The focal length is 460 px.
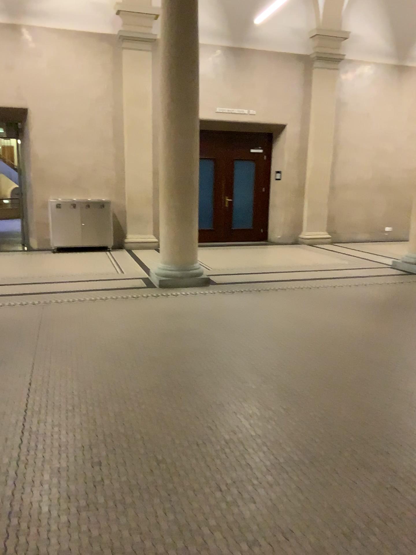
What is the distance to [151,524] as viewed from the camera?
6.19 ft

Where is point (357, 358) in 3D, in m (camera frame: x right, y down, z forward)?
(1.22, 0.70, 3.74)

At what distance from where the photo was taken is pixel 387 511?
1.99m

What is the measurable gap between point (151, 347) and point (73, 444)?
149 centimetres

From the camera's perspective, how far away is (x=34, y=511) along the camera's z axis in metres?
1.94

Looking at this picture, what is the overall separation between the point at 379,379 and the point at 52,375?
2348 millimetres

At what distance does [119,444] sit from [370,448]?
52.5 inches

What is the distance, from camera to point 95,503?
200 centimetres

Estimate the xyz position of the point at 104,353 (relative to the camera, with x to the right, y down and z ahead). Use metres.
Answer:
(-0.83, 0.66, 3.72)

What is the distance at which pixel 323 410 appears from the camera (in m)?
2.87

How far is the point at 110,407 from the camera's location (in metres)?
2.84

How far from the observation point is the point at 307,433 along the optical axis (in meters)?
2.59

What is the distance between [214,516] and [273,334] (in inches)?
97.6

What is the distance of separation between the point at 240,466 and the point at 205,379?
1.03 meters

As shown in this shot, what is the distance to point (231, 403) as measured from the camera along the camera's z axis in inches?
116

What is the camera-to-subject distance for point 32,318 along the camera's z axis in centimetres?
463

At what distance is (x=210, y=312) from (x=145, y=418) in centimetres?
231

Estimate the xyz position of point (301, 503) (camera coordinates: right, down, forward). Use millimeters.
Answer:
(412, 1013, 2020)
